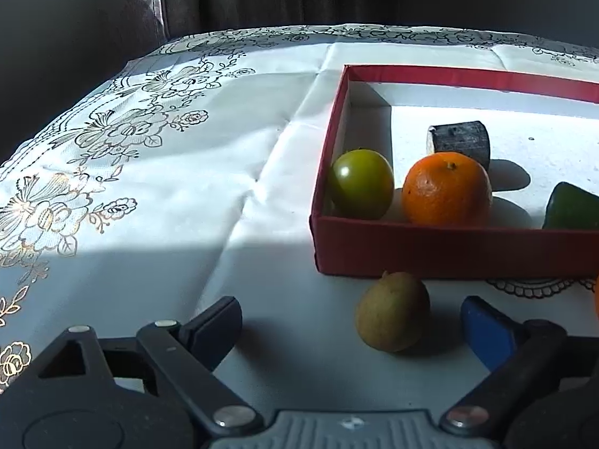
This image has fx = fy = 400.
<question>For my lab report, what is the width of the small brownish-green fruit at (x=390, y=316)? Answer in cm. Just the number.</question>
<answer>2.6</answer>
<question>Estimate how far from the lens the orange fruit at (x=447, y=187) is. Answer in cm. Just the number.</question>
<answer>17.3</answer>
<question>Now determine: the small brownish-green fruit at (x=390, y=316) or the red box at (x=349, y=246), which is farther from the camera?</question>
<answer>red box</answer>
